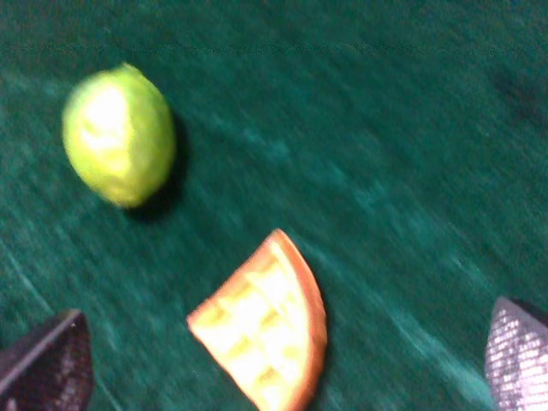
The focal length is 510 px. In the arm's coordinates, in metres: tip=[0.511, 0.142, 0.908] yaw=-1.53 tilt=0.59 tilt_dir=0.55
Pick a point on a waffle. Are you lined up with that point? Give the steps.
Waffle: pixel (261, 325)
Where the gripper would land: (383, 296)
Error right in the picture ≈ -0.070 m
Error up in the picture ≈ -0.017 m
Picture right, in the arm's axes = (cos(yaw), sin(yaw)) = (cos(-1.53), sin(-1.53)) = (0.041, -0.999)
Picture up, in the arm's axes = (-sin(yaw), cos(yaw)) = (0.999, 0.041)
Move = error right × picture right + error up × picture up = -0.070 × (0.041, -0.999) + (-0.017) × (0.999, 0.041) = (-0.020, 0.069) m
Target = tip + move = (0.511, 0.142) + (-0.020, 0.069) = (0.491, 0.211) m
Distance to move = √((-0.020)² + 0.069²) = 0.072 m
Lined up (within 0.02 m)? 0.072 ≥ 0.02, so no
